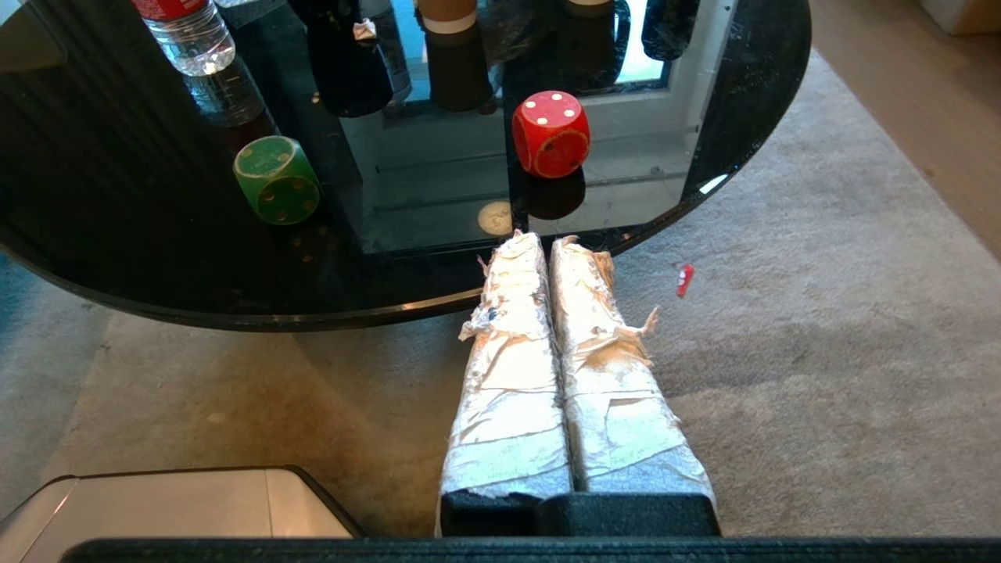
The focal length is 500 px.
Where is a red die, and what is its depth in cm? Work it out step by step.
Position in the image: (550, 127)
Endpoints: (542, 91), (559, 176)
Size in pixels = sqrt((559 - 542)^2 + (176 - 91)^2) = 87 px
True size: about 6.4 cm
Depth = focal length * true size / size in pixels = 500 * 6.4 / 87 = 36.8 cm
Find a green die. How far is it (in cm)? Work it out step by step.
Position in the image: (276, 177)
Endpoints: (257, 139), (298, 221)
Size in pixels = sqrt((298 - 257)^2 + (221 - 139)^2) = 92 px
True size: about 6.6 cm
Depth = focal length * true size / size in pixels = 500 * 6.6 / 92 = 35.9 cm
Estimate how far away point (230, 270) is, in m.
0.361
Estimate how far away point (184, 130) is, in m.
0.459
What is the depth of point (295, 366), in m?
0.803
